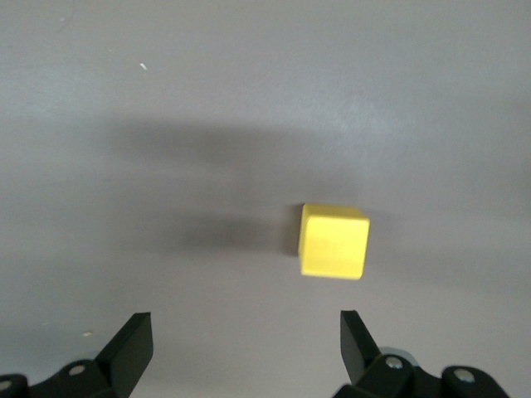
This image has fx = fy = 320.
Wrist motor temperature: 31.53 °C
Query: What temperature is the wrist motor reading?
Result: 31.53 °C
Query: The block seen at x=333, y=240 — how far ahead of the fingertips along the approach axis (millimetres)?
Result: approximately 86 millimetres
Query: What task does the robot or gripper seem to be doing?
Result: It seems to be approaching the block, perhaps to pick it up.
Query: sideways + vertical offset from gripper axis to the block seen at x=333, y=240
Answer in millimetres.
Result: right by 63 millimetres / up by 19 millimetres
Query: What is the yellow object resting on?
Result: The yellow block is resting on a plain grey surface.
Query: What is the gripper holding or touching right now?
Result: Nothing, it's empty
